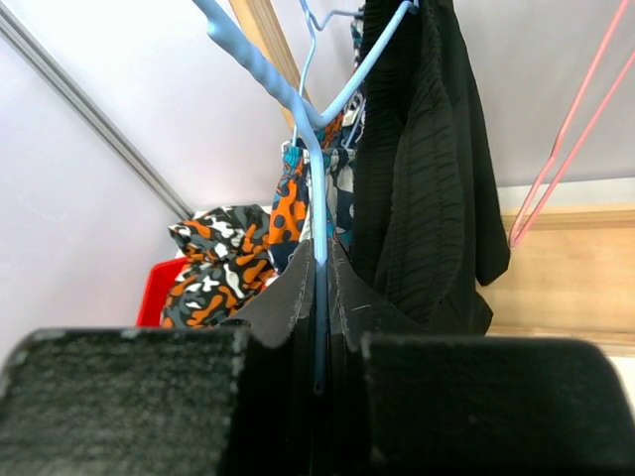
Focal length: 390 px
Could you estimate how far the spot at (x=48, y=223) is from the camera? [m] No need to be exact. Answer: about 0.73 metres
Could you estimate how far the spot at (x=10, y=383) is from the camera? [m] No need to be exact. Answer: about 0.04 metres
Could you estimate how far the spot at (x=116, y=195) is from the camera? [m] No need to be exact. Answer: about 0.87 metres
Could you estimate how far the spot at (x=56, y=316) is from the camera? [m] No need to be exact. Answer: about 0.72 metres
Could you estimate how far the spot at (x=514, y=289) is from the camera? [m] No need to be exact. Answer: about 0.65 metres
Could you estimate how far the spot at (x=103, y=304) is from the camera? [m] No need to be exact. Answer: about 0.82 metres
